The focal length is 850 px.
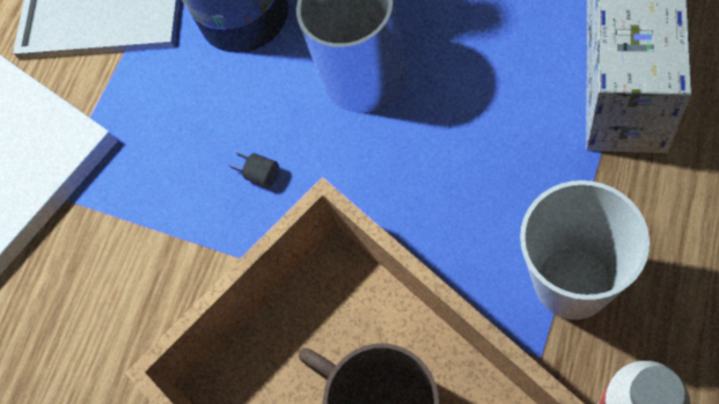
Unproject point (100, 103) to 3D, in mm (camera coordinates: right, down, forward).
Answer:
(-241, -92, 791)

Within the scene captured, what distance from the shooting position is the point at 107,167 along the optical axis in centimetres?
76.4

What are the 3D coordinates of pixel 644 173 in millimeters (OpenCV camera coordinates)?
(231, -23, 686)

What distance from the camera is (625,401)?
0.530 meters

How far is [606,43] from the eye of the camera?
622 mm

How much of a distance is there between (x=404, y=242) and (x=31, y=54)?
0.411 m

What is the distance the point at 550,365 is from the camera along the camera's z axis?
25.25 inches

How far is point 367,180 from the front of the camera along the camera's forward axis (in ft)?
2.363

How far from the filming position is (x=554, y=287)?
0.557 meters

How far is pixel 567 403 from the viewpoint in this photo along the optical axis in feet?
1.825

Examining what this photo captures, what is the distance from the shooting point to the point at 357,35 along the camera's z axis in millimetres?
762

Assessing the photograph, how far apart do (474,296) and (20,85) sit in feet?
1.504

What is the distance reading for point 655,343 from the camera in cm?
63.5

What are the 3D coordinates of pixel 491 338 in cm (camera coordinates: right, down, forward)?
(9.0, 9.3, 57.9)
